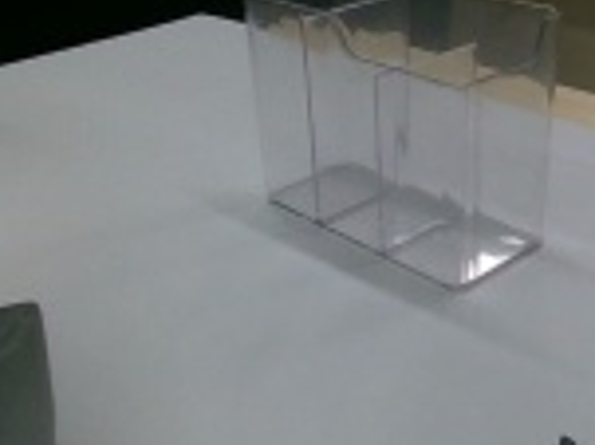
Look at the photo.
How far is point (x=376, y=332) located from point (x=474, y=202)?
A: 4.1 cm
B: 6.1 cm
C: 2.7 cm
B
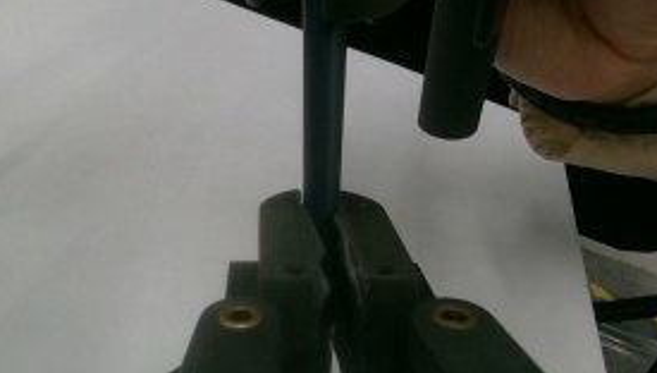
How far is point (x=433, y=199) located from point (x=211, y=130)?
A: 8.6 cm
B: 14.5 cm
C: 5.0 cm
B
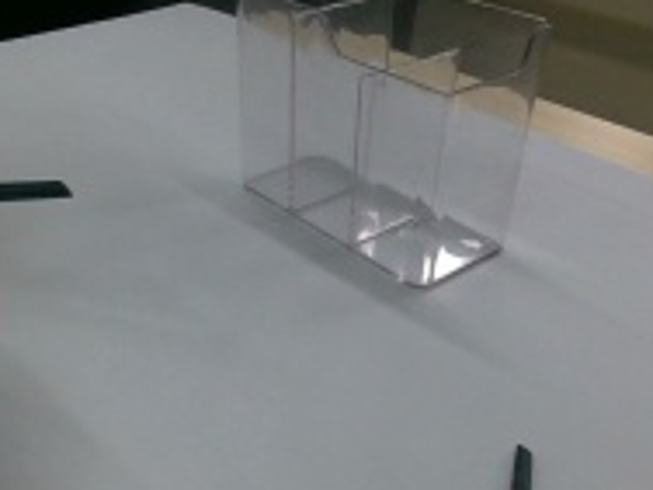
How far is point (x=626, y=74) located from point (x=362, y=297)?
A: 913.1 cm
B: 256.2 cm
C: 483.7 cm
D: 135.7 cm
D
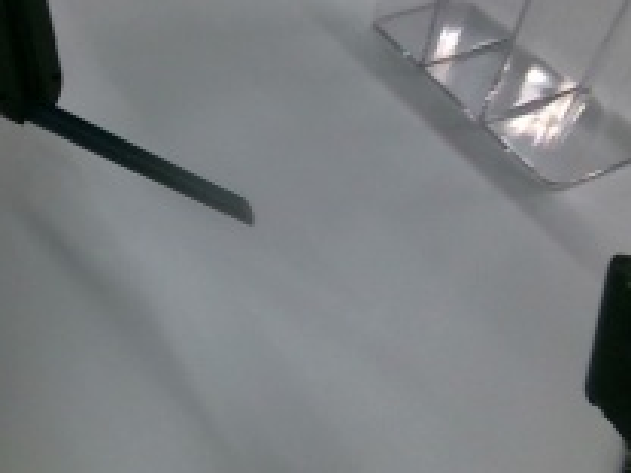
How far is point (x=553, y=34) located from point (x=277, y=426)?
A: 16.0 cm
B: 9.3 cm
A
